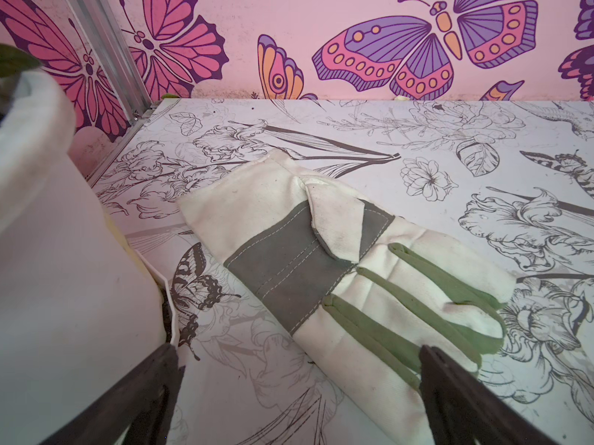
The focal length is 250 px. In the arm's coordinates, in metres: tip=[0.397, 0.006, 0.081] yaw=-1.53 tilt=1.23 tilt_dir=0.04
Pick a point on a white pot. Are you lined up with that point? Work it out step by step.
White pot: at (33, 270)
Where the gripper would land if lowered vertically: (304, 400)
Error right in the image: about -0.084 m
Error up in the image: about 0.014 m
Image right, in the arm's axes = (cos(yaw), sin(yaw)) = (cos(-1.53), sin(-1.53)) = (0.041, -0.999)
Image up, in the arm's axes = (-sin(yaw), cos(yaw)) = (0.999, 0.041)
Move = error right * image right + error up * image up = -0.084 * (0.041, -0.999) + 0.014 * (0.999, 0.041) = (0.011, 0.084) m
New position = tip + move = (0.397, 0.006) + (0.011, 0.084) = (0.408, 0.090) m
Length of the move = sqrt(0.011^2 + 0.084^2) = 0.085 m
Lined up (within 0.02 m)? 0.085 >= 0.02, so no
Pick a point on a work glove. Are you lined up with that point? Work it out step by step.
Work glove: at (303, 238)
Where the gripper would land if lowered vertically: (304, 400)
Error right in the image: about 0.000 m
Error up in the image: about 0.109 m
Image right, in the arm's axes = (cos(yaw), sin(yaw)) = (cos(-1.53), sin(-1.53)) = (0.041, -0.999)
Image up, in the arm's axes = (-sin(yaw), cos(yaw)) = (0.999, 0.041)
Move = error right * image right + error up * image up = 0.000 * (0.041, -0.999) + 0.109 * (0.999, 0.041) = (0.109, 0.004) m
New position = tip + move = (0.397, 0.006) + (0.109, 0.004) = (0.506, 0.010) m
Length of the move = sqrt(0.109^2 + 0.004^2) = 0.109 m
Lined up (within 0.02 m)? 0.109 >= 0.02, so no
